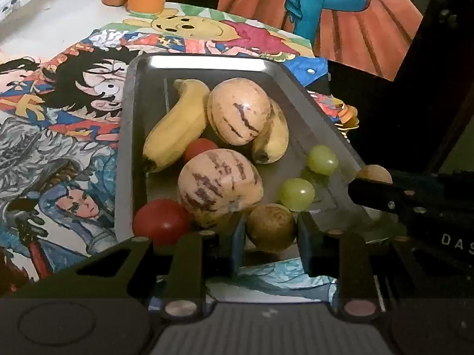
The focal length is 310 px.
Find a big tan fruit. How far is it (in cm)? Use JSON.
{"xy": [220, 182], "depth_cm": 16.1}
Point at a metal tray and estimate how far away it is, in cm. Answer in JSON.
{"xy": [149, 93], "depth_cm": 29.9}
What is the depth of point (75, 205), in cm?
16.1
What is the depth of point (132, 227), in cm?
15.8
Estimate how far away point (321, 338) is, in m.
0.05
